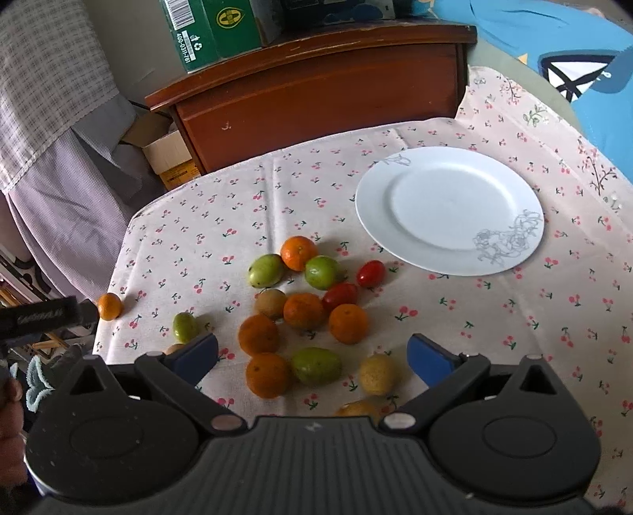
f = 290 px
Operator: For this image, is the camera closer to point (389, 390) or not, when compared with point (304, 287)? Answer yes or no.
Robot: yes
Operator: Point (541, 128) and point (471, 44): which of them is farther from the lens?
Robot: point (471, 44)
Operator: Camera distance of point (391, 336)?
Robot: ~21.1 centimetres
